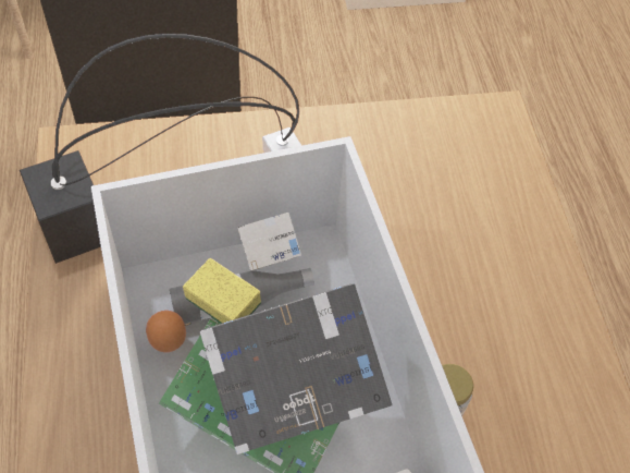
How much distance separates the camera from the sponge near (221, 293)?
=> The sponge near (221, 293) sits about 3.9 ft away.
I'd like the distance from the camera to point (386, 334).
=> Estimated at 4.2 ft.
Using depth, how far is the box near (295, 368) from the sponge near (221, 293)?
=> It comes to 0.6 ft.
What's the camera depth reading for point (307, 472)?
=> Around 3.8 ft.
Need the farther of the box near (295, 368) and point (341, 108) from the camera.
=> That's point (341, 108).
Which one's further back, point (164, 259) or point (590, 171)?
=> Point (590, 171), I'd say.
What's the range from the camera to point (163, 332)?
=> Approximately 4.1 ft.
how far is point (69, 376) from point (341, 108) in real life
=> roughly 2.4 ft
